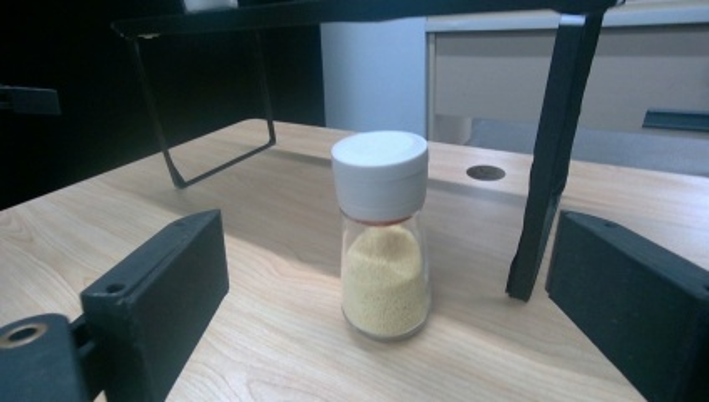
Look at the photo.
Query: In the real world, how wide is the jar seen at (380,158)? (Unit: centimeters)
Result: ~5.8 cm
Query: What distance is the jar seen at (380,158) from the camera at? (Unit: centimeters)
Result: ~22.8 cm
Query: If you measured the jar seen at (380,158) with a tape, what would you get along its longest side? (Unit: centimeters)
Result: ~15.9 cm
